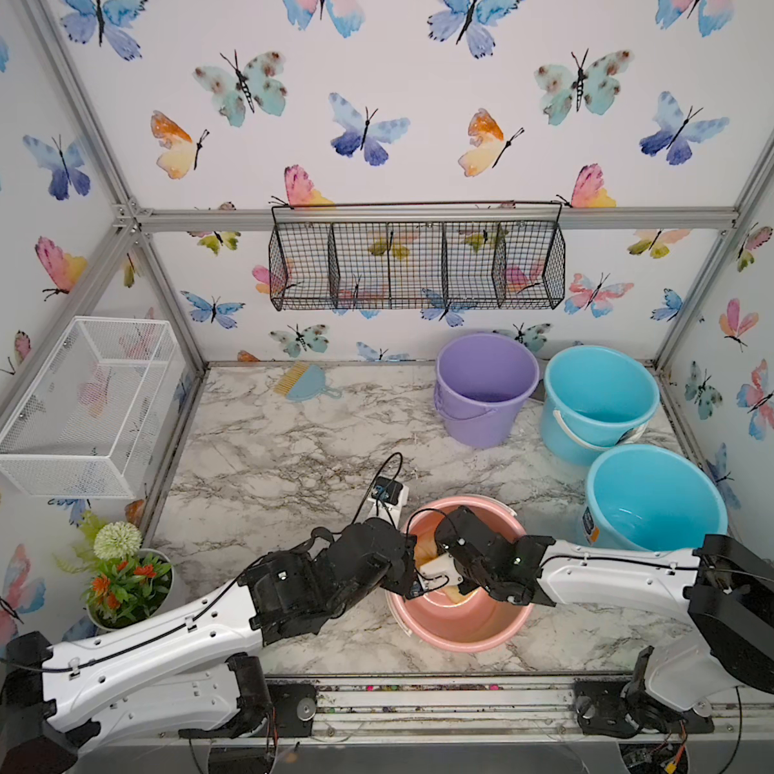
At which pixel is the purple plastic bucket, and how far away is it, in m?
(484, 386), 0.964 m
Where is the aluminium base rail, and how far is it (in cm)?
(475, 709), 76.8 cm
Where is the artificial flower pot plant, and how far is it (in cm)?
(128, 577), 71.8 cm
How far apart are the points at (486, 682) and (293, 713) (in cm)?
30.7
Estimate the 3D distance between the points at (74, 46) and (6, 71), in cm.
11.7
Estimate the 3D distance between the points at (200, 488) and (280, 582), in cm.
57.9
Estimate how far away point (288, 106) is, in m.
0.82
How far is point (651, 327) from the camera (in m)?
1.18
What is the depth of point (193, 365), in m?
1.23
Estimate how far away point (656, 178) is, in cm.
91.0
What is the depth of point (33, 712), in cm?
39.8
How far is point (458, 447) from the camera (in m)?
1.07
